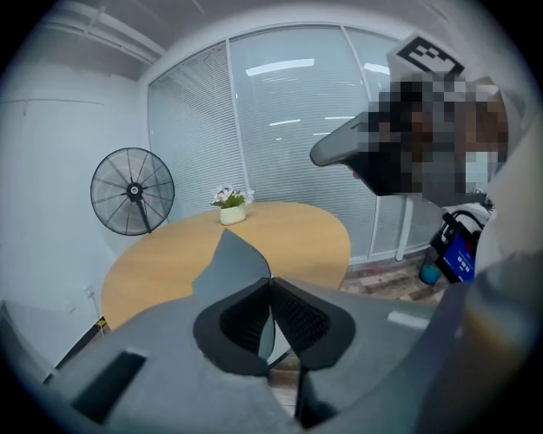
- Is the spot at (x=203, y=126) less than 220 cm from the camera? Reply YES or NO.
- YES
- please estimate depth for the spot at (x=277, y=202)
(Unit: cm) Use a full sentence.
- The distance between the lens and the spot at (x=277, y=202) is 90.2 cm.
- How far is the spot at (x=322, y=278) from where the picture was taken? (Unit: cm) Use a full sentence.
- Looking through the camera, the spot at (x=322, y=278) is about 23.5 cm away.
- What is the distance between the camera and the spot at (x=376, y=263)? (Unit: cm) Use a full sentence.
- The z-distance from the camera to the spot at (x=376, y=263) is 112.2 cm.
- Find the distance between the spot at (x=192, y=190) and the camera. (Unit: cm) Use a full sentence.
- Seen from the camera, the spot at (x=192, y=190) lies at a depth of 114.9 cm.
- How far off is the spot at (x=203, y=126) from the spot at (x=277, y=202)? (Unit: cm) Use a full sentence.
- The real-world distance between the spot at (x=277, y=202) and the spot at (x=203, y=126) is approximately 95.4 cm.
